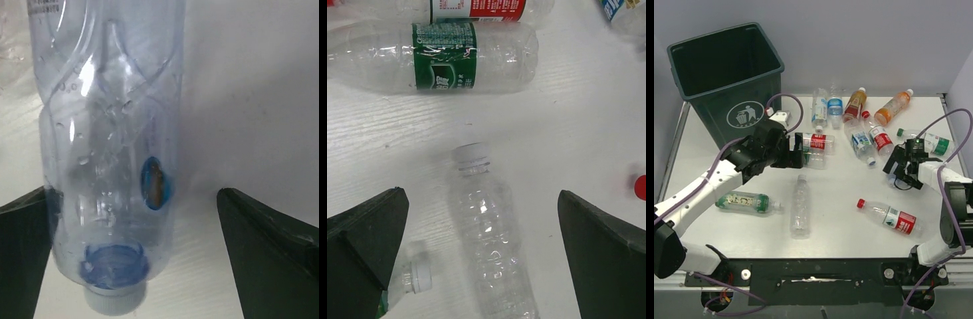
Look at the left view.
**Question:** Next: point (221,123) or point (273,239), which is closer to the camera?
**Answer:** point (273,239)

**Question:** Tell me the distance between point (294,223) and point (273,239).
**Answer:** 0.5 in

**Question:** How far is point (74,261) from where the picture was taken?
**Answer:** 4.7 in

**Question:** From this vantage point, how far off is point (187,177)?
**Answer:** 6.0 in

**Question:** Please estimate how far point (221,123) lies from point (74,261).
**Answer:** 3.6 in

